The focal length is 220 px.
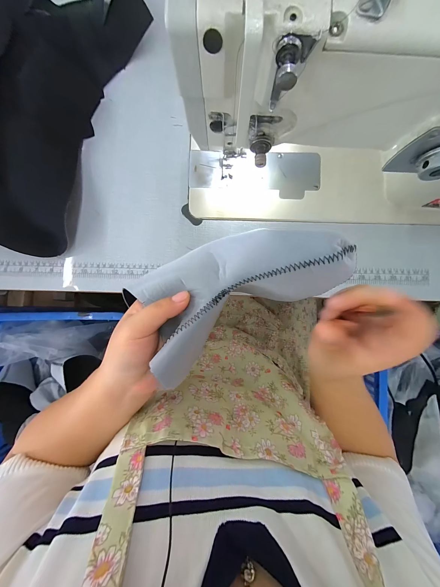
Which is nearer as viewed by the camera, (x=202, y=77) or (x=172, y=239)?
(x=202, y=77)

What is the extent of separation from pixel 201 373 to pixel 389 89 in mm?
372

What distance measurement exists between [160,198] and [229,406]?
337 millimetres

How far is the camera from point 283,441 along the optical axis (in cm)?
22.6

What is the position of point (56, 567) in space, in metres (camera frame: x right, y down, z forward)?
(-0.104, 0.174, 0.139)

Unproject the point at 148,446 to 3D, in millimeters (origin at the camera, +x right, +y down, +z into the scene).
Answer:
(-66, 141, 201)

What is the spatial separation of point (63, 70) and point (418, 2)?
0.425 m

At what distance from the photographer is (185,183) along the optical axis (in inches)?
14.63

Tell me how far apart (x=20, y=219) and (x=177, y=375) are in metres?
0.334

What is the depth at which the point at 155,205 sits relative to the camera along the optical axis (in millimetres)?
371

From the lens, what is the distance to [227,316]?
0.573 m

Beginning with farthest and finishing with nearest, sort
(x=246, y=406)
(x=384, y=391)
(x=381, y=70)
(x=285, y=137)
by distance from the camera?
(x=384, y=391) > (x=246, y=406) > (x=285, y=137) > (x=381, y=70)

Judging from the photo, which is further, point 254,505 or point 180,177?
point 180,177

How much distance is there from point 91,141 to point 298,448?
1.765ft

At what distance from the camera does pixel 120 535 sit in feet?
0.485

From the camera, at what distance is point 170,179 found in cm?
37.3

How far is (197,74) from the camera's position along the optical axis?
17.6 cm

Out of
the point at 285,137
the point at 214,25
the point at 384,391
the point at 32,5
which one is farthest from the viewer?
the point at 384,391

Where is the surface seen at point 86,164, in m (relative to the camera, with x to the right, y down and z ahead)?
(-0.227, -0.221, 0.373)

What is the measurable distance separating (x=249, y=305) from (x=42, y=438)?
440mm

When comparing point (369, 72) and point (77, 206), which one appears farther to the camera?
point (77, 206)

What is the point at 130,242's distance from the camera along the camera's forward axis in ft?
1.207

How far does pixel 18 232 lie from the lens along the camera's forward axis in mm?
321
